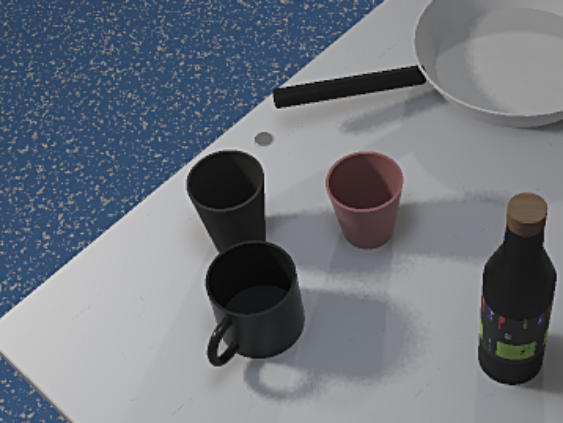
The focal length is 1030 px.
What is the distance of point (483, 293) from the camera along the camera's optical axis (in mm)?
880

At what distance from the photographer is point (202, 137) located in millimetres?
2307

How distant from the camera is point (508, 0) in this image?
1252mm

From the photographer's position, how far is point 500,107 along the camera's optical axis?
1.161 metres

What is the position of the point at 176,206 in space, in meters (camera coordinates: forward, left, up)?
(1.136, 0.115, 0.005)

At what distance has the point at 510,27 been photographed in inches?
48.64

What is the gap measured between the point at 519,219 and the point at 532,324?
0.422ft

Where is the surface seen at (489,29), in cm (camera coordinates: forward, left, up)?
(123.8, -24.8, 21.7)

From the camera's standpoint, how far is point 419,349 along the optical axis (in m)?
0.991

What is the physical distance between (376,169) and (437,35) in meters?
0.254

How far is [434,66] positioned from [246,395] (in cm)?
46.3

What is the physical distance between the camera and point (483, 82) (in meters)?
1.187

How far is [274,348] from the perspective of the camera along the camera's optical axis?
0.995 m

